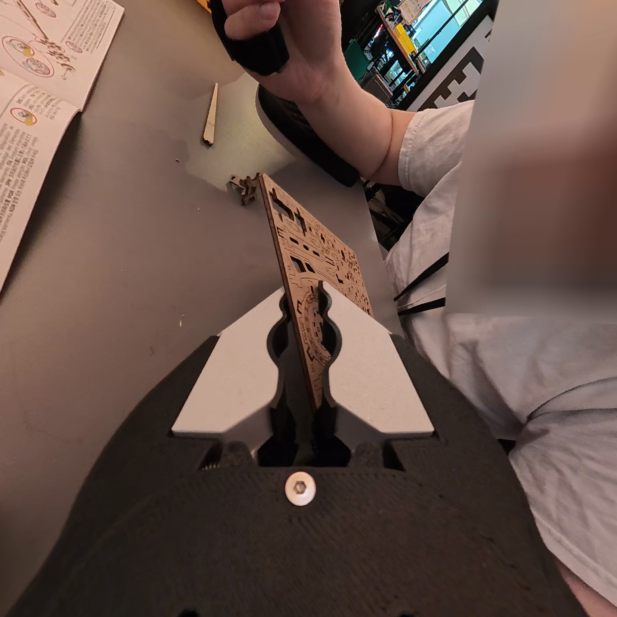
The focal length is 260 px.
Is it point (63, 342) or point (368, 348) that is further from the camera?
point (63, 342)

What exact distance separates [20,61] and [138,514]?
248 mm

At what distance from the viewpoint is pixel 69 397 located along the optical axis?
0.110 m

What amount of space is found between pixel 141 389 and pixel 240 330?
7.2cm

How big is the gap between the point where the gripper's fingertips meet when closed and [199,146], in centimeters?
17.4

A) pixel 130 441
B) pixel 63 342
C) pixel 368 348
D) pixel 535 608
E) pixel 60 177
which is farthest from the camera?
pixel 60 177

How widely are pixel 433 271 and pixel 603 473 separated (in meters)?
0.235

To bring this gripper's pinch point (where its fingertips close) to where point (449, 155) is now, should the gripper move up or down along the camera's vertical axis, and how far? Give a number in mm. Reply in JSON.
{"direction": "up", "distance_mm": 189}

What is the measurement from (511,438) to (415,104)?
785 millimetres

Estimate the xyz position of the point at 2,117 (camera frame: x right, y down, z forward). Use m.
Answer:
(-0.142, -0.088, 0.120)

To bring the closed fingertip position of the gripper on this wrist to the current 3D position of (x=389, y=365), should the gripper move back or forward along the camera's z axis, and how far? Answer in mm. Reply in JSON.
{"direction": "back", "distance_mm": 71}

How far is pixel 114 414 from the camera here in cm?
11.8

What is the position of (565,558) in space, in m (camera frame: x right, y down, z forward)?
(0.191, 0.187, 0.193)

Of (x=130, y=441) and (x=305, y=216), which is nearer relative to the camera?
(x=130, y=441)

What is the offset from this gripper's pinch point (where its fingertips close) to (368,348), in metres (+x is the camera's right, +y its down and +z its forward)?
(0.021, 0.028, -0.064)

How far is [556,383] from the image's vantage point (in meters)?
0.244

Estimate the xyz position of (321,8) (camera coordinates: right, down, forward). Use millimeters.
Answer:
(10, -231, 200)

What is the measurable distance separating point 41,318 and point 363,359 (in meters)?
0.139

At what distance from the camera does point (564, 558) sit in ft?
0.635

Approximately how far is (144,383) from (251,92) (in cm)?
36.9

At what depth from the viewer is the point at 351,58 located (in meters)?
3.762

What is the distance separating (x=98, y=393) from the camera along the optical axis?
0.117m

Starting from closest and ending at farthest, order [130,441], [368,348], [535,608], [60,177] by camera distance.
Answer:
[535,608] < [130,441] < [368,348] < [60,177]

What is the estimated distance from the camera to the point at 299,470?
0.053 metres

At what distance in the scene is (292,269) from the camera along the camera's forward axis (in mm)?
129

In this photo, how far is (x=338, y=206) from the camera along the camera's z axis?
36.2 cm
